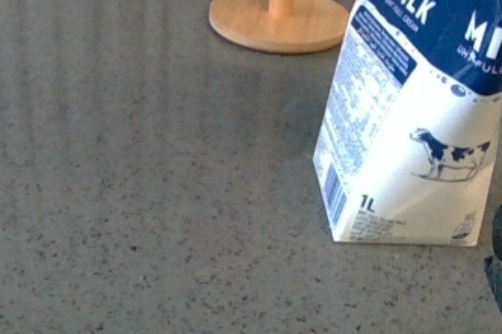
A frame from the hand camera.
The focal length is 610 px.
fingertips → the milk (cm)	18.5
